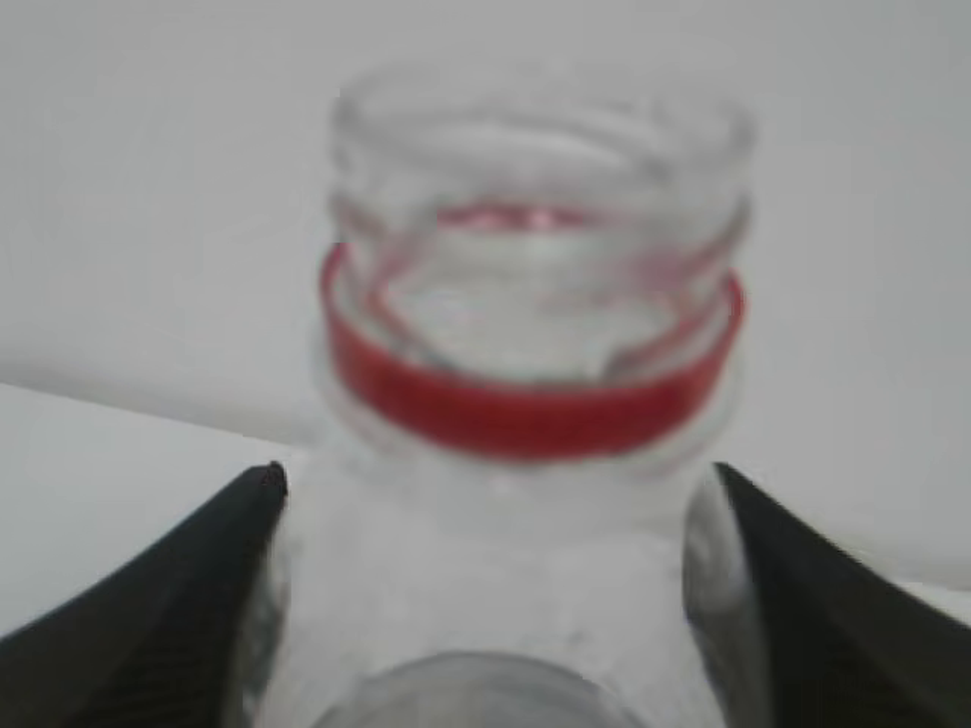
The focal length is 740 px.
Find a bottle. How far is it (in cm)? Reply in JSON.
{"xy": [531, 291], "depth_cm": 31.4}
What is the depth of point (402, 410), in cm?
35.4
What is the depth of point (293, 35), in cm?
27.9
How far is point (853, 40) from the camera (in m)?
0.235
